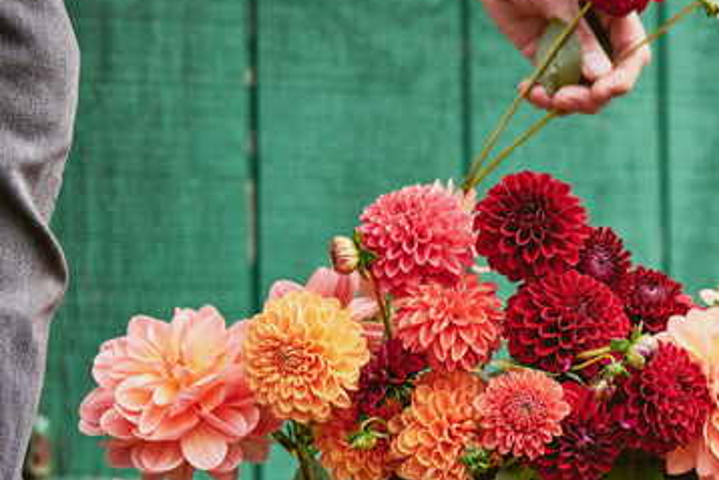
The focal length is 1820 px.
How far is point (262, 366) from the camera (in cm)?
135.6
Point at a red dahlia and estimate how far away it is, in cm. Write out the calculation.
Location: (561, 320)
Opposite edges: (505, 336), (621, 304)
Size in the image = sqrt((621 - 505)**2 + (336 - 304)**2) = 120 px
Physical size ~ 9.1 cm
Depth = focal length * physical size / size in the image = 1820 * 9.1 / 120 = 138.0 cm
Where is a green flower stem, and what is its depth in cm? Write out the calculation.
Location: (521, 99)
Opposite edges: (462, 187), (587, 3)
Size in the image = sqrt((587 - 462)**2 + (187 - 3)**2) = 222 px
Physical size ~ 18.6 cm
Depth = focal length * physical size / size in the image = 1820 * 18.6 / 222 = 152.5 cm
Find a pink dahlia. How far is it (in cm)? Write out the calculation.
Location: (177, 400)
Opposite edges: (107, 342), (264, 460)
Size in the image = sqrt((264 - 107)**2 + (460 - 342)**2) = 196 px
Physical size ~ 15.0 cm
Depth = focal length * physical size / size in the image = 1820 * 15.0 / 196 = 139.3 cm
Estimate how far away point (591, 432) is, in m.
1.344
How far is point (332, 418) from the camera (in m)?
1.406
